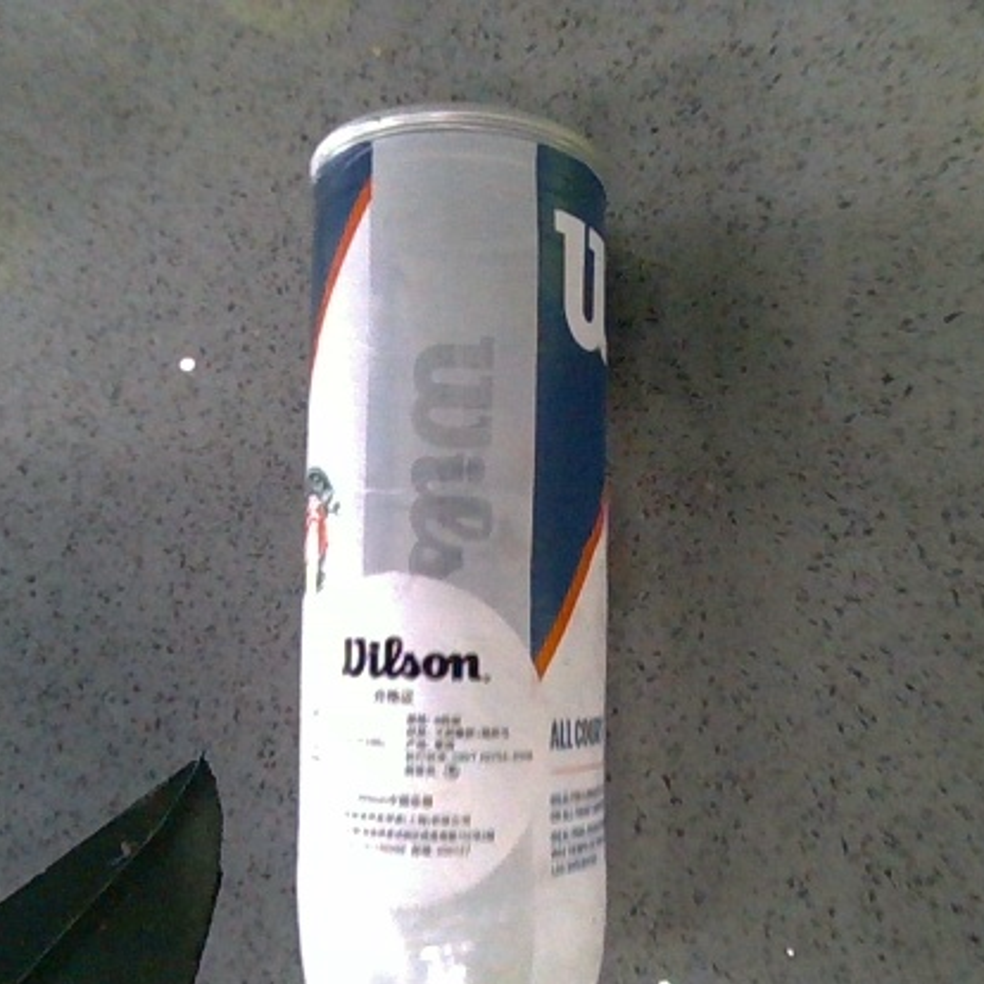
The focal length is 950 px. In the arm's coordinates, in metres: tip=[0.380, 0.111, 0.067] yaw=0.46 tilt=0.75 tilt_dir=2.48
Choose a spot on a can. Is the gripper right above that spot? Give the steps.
Can: at (457, 410)
Going straight down, the gripper lands at: (772, 751)
Offset right in the image: about -0.056 m
Offset up in the image: about 0.074 m
Image right, in the arm's axes = (cos(yaw), sin(yaw)) = (cos(0.46), sin(0.46)) = (0.896, 0.444)
Image up, in the arm's axes = (-sin(yaw), cos(yaw)) = (-0.444, 0.896)
Move = offset right * image right + offset up * image up = -0.056 * (0.896, 0.444) + 0.074 * (-0.444, 0.896) = (-0.083, 0.041) m
New position = tip + move = (0.380, 0.111) + (-0.083, 0.041) = (0.297, 0.152) m
Length of the move = sqrt((-0.083)^2 + 0.041^2) = 0.093 m
Lined up (within 0.02 m)? 0.093 >= 0.02, so no
